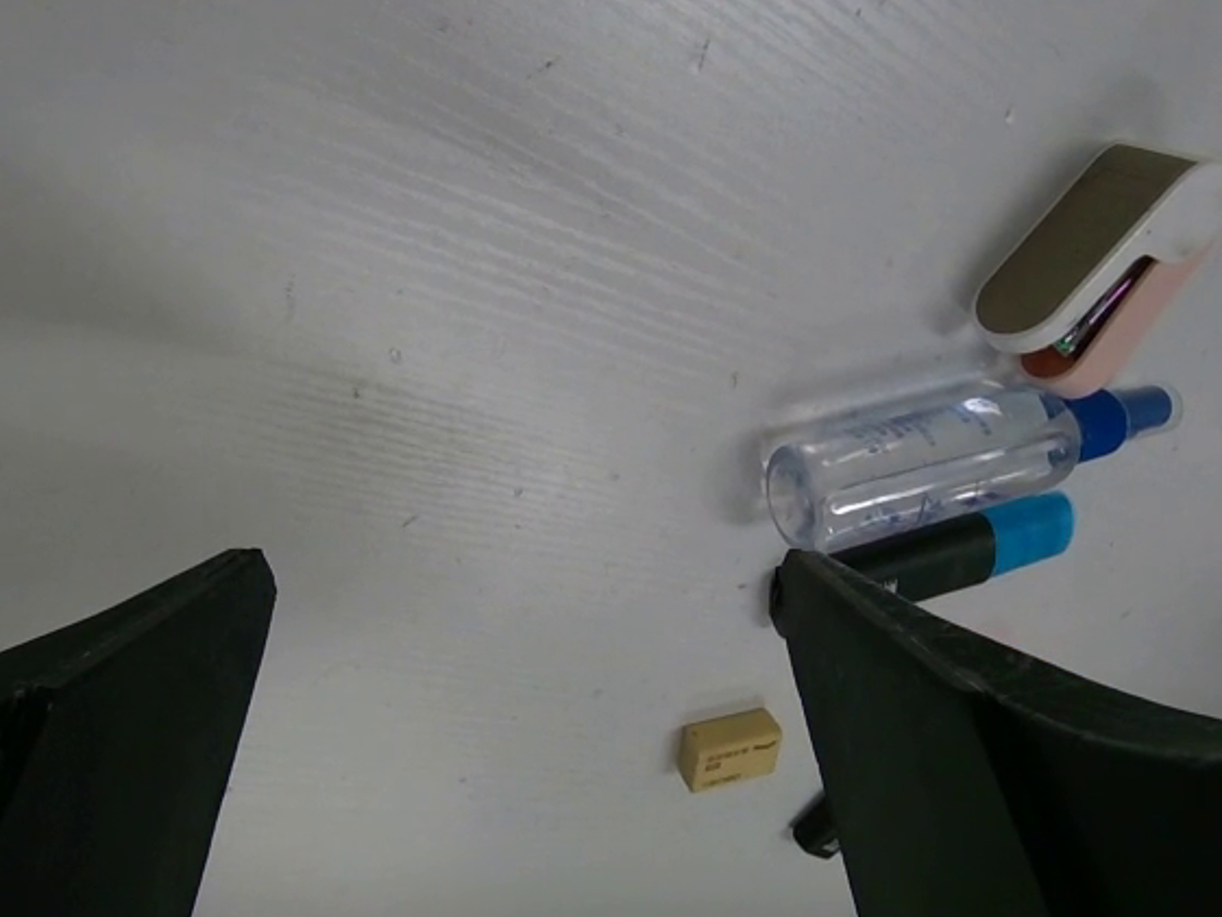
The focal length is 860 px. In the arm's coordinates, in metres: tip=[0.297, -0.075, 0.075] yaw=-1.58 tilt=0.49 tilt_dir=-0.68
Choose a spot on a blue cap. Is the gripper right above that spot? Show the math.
Blue cap: at (1033, 528)
Where the gripper would land: (445, 417)
Gap right in the image: about 0.189 m
Gap up in the image: about -0.065 m
Image right, in the arm's axes = (cos(yaw), sin(yaw)) = (cos(-1.58), sin(-1.58)) = (-0.009, -1.000)
Image up, in the arm's axes = (-sin(yaw), cos(yaw)) = (1.000, -0.009)
Move = gap right * image right + gap up * image up = 0.189 * (-0.009, -1.000) + (-0.065) * (1.000, -0.009) = (-0.067, -0.188) m
Target = tip + move = (0.297, -0.075) + (-0.067, -0.188) = (0.230, -0.263) m
Distance to move = sqrt((-0.067)^2 + (-0.188)^2) = 0.200 m
Lined up (within 0.02 m)? 0.200 >= 0.02, so no
